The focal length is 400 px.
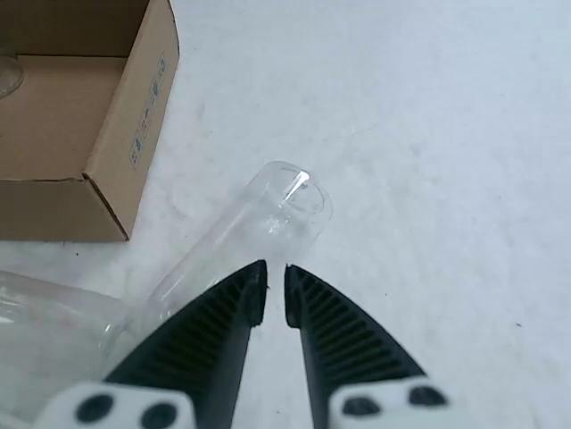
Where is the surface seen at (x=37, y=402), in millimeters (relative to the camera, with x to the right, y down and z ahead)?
(-109, 80, 171)

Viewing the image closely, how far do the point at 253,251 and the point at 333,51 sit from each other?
7.32 inches

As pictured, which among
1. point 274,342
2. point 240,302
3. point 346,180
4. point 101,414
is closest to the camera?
point 101,414

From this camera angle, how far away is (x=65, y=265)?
0.680 feet

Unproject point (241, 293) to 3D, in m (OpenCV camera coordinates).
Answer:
(-0.016, 0.023, 0.119)

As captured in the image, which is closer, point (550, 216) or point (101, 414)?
point (101, 414)

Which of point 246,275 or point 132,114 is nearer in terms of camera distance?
point 246,275

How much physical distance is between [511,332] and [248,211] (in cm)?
14.7

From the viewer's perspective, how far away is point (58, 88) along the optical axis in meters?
0.277

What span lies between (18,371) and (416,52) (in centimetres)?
32.5

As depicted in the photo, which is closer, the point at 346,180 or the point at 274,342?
the point at 274,342

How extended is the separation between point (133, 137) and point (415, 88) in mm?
197

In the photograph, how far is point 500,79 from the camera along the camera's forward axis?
0.991ft

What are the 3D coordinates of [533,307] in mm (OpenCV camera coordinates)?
(120, 47, 203)

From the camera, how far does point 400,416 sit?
2.84 inches

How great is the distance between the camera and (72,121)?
0.856 feet

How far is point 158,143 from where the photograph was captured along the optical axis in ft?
0.839

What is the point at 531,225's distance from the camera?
0.230m

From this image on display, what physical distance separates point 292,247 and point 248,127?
9.5 centimetres

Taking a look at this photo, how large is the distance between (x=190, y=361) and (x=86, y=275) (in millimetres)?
141

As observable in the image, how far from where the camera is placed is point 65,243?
0.214 metres

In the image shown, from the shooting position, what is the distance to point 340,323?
10.5 centimetres

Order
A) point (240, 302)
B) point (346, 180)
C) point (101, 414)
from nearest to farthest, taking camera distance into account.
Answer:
point (101, 414) → point (240, 302) → point (346, 180)
